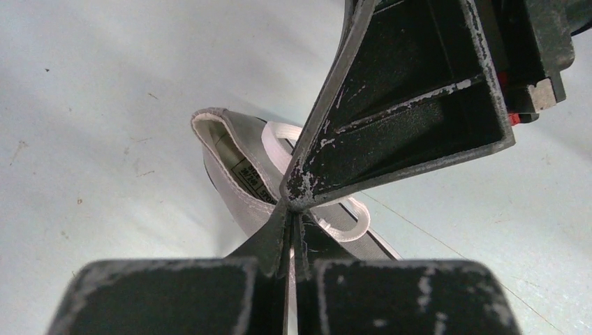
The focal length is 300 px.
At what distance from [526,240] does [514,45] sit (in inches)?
7.95

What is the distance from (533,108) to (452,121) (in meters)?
0.02

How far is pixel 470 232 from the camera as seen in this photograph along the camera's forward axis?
23.6 centimetres

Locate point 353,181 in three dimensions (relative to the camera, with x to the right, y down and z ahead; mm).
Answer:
(21, 5, 112)

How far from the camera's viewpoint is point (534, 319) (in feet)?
0.74

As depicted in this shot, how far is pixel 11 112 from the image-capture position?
0.26 m

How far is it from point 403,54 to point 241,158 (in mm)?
119

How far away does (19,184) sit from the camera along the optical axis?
9.67 inches

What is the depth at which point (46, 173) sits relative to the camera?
0.810ft

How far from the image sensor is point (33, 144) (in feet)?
0.82

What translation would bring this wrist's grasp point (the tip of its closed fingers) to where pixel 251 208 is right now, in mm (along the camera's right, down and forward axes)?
(-26, 7, 32)

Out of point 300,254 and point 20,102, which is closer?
point 300,254

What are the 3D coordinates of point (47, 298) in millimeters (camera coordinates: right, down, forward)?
(-195, 101, 231)

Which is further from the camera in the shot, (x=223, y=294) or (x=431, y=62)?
(x=431, y=62)

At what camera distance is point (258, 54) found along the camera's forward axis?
0.26 meters

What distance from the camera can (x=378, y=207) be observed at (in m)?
0.24

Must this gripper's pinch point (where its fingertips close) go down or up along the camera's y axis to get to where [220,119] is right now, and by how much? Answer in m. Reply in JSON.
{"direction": "up", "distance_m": 0.046}

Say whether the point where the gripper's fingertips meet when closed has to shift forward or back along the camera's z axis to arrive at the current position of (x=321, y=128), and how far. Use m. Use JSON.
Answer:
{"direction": "back", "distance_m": 0.039}

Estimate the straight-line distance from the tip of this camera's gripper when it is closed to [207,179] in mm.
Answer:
119

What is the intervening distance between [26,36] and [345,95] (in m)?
0.32

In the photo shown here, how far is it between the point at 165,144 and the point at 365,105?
0.645 feet

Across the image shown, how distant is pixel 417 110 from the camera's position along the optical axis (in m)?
0.10

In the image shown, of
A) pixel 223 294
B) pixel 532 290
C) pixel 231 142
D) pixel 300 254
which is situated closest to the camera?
pixel 223 294

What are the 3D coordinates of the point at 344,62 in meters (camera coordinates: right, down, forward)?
(0.016, -0.036, 0.103)

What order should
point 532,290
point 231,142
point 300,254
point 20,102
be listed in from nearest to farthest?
1. point 300,254
2. point 231,142
3. point 532,290
4. point 20,102

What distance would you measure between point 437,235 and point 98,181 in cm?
27.7

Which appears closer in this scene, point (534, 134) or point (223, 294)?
point (223, 294)
